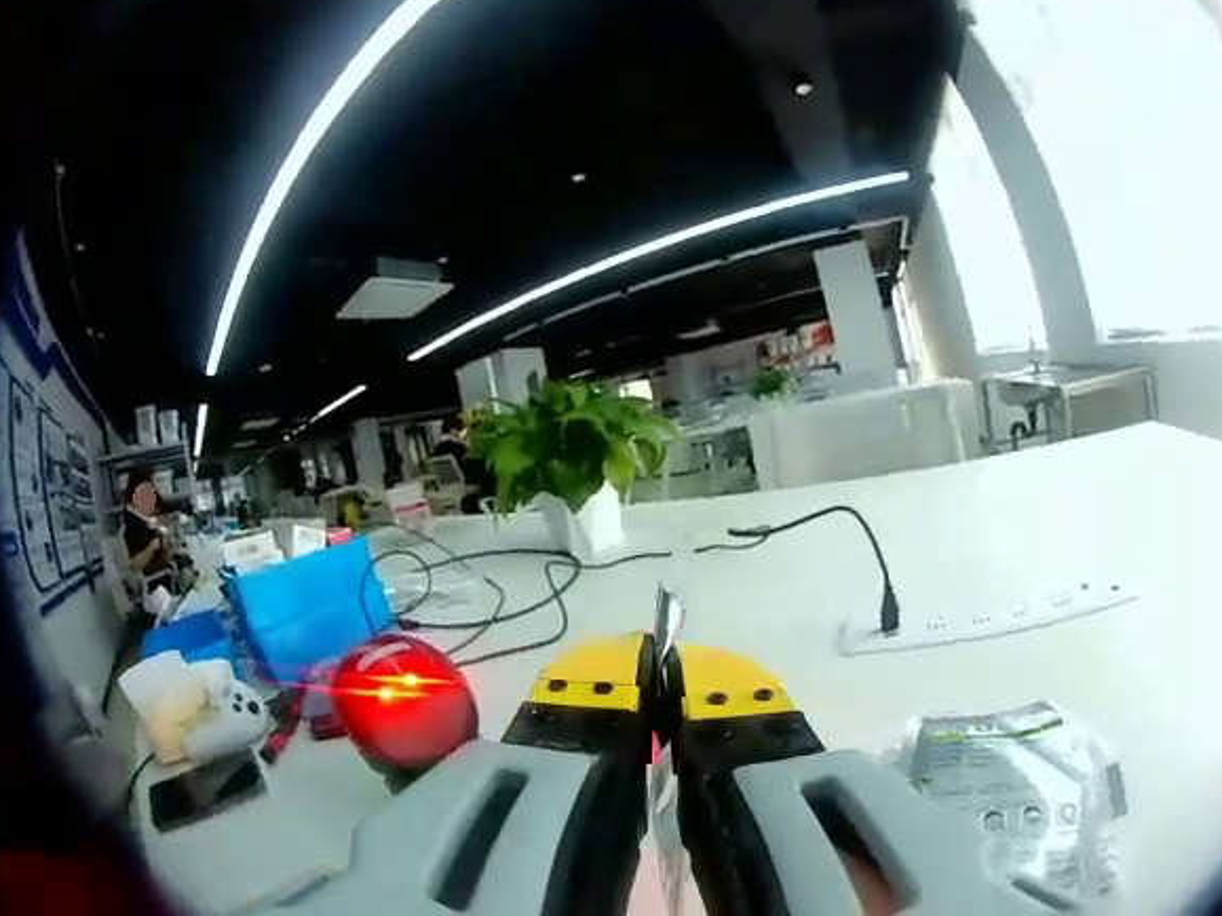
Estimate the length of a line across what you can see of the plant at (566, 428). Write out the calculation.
Actual size ≈ 20.5 cm
Opposite edges: (545, 382), (597, 493)
Size in the image = √((597 − 545)² + (493 − 382)²) = 123 px
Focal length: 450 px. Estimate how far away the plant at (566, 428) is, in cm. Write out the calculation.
Distance = focal length × actual size ÷ size in the image = 450 × 20.5 ÷ 123 = 75.0 cm
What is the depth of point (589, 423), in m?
0.682
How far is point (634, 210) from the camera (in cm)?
337.1
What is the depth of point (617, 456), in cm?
71.0
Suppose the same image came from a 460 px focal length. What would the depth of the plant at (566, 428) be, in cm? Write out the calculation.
Distance = focal length × actual size ÷ size in the image = 460 × 20.5 ÷ 123 = 76.7 cm
